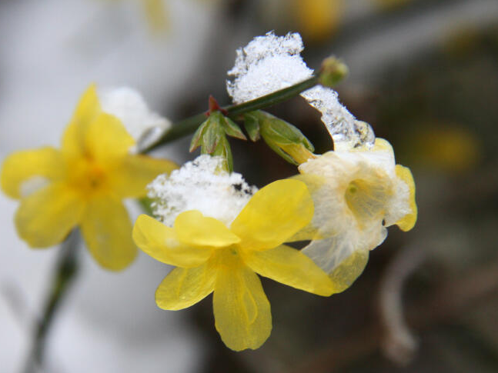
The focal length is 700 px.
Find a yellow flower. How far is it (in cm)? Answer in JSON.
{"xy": [235, 260], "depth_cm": 9.3}
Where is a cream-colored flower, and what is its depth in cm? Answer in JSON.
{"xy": [355, 206], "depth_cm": 8.7}
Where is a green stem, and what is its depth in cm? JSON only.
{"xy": [42, 332], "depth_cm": 12.0}
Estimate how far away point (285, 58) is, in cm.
8.9
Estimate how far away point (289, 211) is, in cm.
8.2
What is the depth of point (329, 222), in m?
0.09
